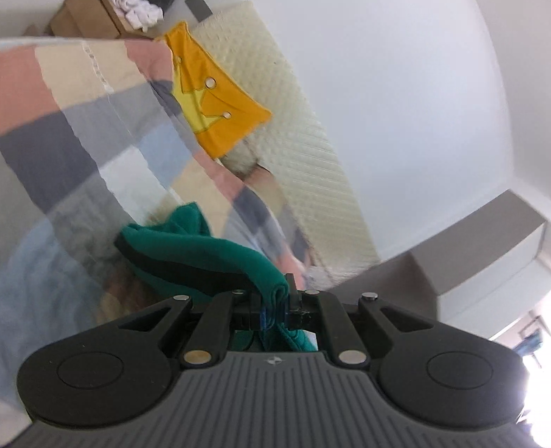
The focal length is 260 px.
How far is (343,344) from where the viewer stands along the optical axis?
2.64 inches

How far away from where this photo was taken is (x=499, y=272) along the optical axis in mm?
1315

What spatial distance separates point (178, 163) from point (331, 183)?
908 mm

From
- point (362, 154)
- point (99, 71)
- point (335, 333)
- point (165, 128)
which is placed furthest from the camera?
point (362, 154)

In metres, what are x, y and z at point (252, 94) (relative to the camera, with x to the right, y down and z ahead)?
(-0.111, -0.625, 1.182)

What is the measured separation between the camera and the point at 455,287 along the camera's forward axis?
1318 millimetres

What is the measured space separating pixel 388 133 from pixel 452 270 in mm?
951

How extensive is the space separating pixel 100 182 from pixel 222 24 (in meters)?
1.03

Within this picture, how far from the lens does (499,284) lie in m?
1.37

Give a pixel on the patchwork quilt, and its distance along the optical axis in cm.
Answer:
(65, 102), 38.7 cm

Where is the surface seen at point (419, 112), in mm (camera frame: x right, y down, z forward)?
(852, -655, 1312)

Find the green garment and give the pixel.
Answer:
(206, 250)

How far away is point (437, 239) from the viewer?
1.68 metres

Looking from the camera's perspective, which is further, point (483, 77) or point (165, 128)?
point (483, 77)

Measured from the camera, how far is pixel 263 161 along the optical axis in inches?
52.96

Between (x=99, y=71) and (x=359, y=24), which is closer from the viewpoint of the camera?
(x=99, y=71)

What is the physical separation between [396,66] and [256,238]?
120.1 centimetres

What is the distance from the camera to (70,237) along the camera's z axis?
333 millimetres

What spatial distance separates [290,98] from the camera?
4.009 feet
